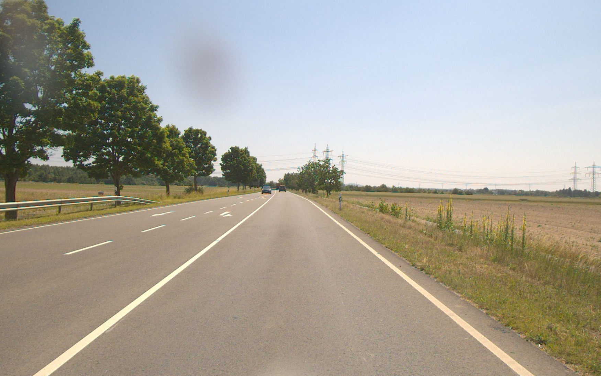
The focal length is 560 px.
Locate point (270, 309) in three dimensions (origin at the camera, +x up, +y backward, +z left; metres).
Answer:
(-1.42, -6.84, 0.37)

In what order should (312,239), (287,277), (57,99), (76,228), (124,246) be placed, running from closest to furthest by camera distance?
(287,277) → (124,246) → (312,239) → (76,228) → (57,99)

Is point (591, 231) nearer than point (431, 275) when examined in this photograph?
No

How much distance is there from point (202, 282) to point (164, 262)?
2563 mm

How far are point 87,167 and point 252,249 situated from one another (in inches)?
1247

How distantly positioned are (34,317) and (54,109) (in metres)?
20.8

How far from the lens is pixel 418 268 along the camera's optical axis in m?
10.2

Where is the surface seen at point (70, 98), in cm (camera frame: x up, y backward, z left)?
(430, -2810, 1154)

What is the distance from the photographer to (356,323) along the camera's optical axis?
618 cm

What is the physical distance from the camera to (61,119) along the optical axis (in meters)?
24.2

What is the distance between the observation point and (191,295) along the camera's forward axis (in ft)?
25.4

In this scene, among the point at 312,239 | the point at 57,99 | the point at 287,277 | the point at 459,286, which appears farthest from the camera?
the point at 57,99

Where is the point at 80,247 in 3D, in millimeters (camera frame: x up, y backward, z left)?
(-1357, -13382, 5265)

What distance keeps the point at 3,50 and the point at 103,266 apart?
1755cm

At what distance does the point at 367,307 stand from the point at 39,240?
11.4m

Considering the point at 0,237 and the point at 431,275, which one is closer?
the point at 431,275

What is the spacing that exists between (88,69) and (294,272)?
67.0 feet

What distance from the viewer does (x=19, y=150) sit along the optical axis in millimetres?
25977

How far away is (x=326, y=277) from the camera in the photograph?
930 centimetres

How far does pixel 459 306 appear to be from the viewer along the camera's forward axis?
23.3 ft

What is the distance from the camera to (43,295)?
7.59 m

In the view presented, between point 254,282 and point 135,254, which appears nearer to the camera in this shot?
point 254,282

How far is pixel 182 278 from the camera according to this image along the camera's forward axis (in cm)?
923
